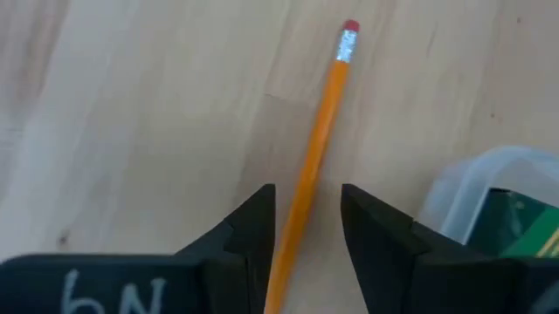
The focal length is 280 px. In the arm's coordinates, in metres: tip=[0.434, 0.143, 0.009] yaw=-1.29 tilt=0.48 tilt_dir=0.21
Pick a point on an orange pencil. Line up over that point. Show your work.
Orange pencil: at (316, 166)
Going straight down, the gripper lands at: (302, 205)
Error right in the image ~ 0.006 m
Error up in the image ~ 0.017 m
Image right, in the arm's axes = (cos(yaw), sin(yaw)) = (cos(-1.29), sin(-1.29)) = (0.277, -0.961)
Image up, in the arm's axes = (-sin(yaw), cos(yaw)) = (0.961, 0.277)
Move = error right * image right + error up * image up = 0.006 * (0.277, -0.961) + 0.017 * (0.961, 0.277) = (0.018, -0.001) m
Target = tip + move = (0.434, 0.143) + (0.018, -0.001) = (0.452, 0.142) m
Length of the move = sqrt(0.018**2 + (-0.001)**2) = 0.018 m
Already lined up (within 0.02 m)? 0.018 < 0.02, so yes
